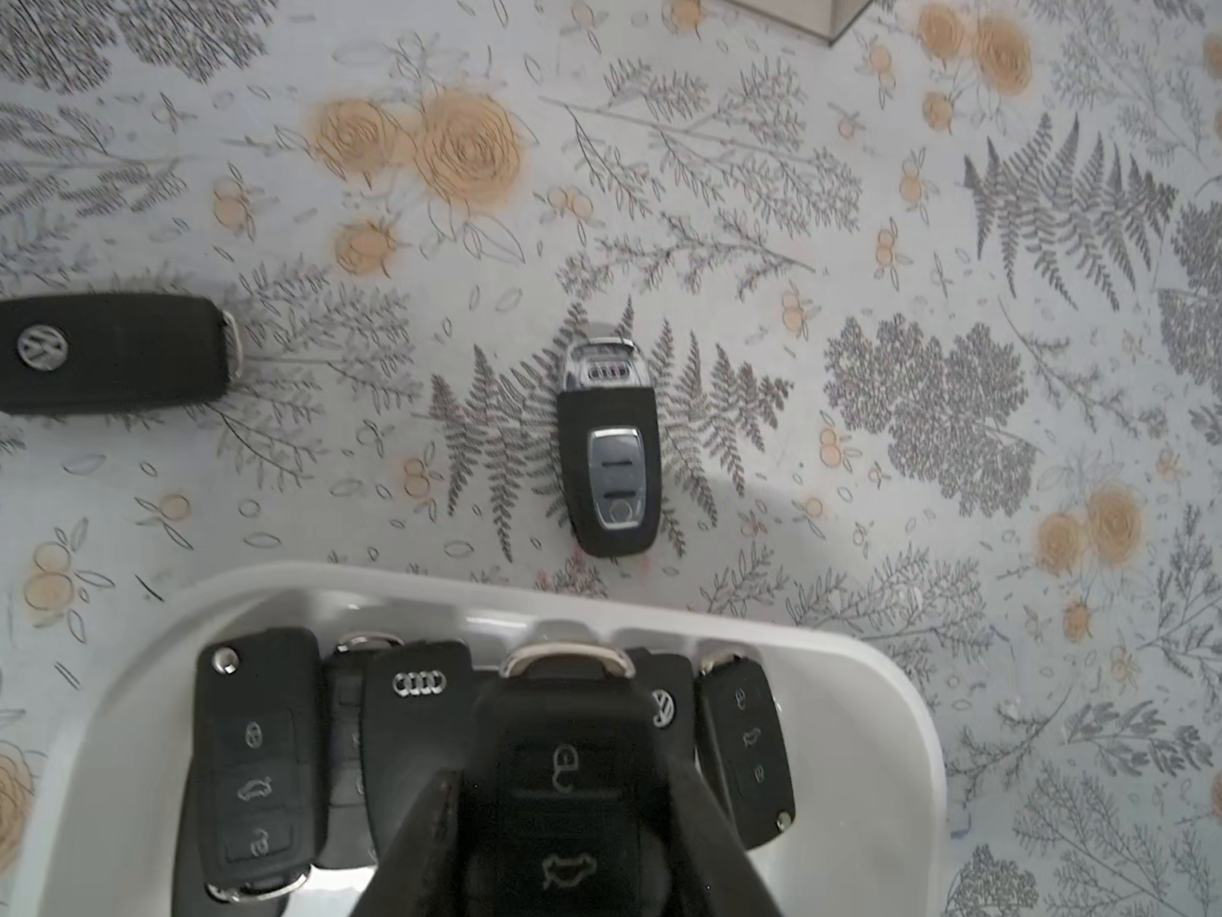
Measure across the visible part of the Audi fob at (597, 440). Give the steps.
Physical size ~ 3.9 cm
Opposite edges: (559, 442), (658, 437)
Size in the image = sqrt((658 - 559)**2 + (442 - 437)**2) = 99 px
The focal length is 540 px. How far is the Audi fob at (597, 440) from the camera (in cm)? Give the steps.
Depth = focal length * physical size / size in the image = 540 * 3.9 / 99 = 21.3 cm
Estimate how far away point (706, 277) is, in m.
0.23
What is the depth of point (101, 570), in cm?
17.6
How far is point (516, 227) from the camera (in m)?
0.21
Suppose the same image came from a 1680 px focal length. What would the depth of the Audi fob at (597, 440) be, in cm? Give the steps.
Depth = focal length * physical size / size in the image = 1680 * 3.9 / 99 = 66.2 cm
